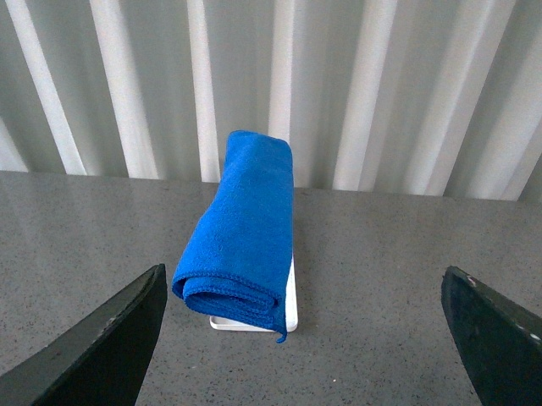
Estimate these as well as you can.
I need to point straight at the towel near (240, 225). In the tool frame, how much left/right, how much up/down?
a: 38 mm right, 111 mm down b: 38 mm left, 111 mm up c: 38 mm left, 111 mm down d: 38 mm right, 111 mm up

c

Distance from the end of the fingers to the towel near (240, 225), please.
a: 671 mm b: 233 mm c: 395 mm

b

